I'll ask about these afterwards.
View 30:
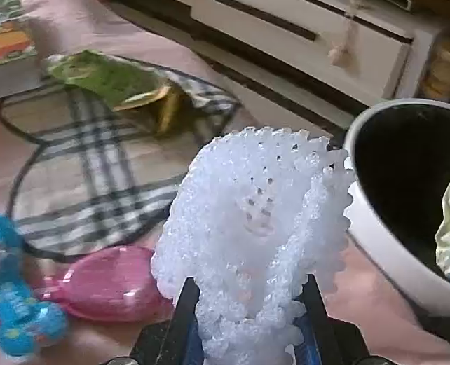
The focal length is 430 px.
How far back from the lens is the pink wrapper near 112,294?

~20.0 cm

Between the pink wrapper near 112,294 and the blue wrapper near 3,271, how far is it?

~5.9 cm

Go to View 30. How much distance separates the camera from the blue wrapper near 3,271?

~19.6 cm

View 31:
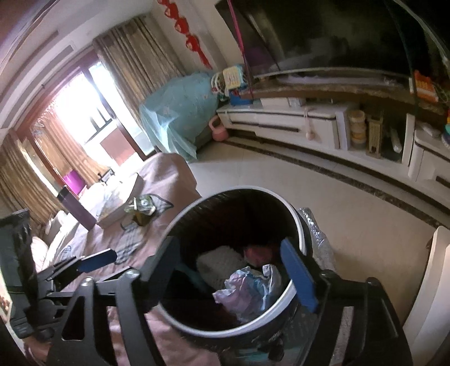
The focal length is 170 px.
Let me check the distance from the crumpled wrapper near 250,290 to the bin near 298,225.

~8.5 cm

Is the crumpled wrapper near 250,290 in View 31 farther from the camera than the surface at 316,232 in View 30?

yes

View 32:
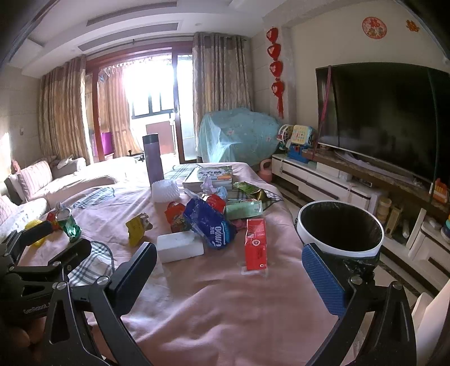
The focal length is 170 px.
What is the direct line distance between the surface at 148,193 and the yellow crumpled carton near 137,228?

~26.0 cm

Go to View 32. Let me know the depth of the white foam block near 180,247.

~27.0 cm

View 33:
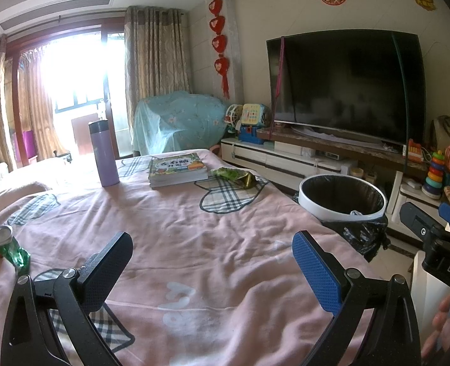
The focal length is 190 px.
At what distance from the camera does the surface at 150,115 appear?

~193.4 cm

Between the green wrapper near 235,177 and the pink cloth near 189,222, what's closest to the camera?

the pink cloth

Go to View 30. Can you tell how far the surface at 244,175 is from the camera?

~11.1 cm

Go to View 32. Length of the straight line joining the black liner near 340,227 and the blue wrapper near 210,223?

~33.6 cm

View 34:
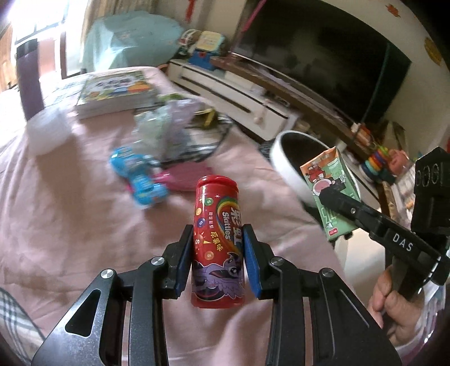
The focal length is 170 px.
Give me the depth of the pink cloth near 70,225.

~13.1 cm

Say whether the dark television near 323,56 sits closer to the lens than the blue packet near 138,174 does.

no

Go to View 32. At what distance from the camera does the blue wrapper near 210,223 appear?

~28.2 cm

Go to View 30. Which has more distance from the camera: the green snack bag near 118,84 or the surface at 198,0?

the surface at 198,0

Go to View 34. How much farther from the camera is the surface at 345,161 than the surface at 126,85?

~54.2 cm

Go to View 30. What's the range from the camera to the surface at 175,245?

~10.4 cm

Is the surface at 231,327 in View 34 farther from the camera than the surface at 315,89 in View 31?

no

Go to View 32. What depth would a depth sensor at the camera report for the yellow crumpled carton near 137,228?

~30.6 cm

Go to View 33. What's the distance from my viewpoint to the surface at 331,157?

~117.2 cm

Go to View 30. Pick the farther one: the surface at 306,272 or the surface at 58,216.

the surface at 58,216

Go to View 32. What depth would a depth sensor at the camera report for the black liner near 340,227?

~37.5 cm

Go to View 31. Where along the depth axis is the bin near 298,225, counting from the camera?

~16.6 cm

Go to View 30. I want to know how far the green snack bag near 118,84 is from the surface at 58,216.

~11.0 cm

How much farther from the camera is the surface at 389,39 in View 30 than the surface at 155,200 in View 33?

55.0 cm

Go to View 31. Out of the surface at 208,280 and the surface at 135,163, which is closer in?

the surface at 208,280

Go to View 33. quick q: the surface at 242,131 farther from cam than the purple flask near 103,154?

yes

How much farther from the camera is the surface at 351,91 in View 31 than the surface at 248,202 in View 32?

12.4 cm

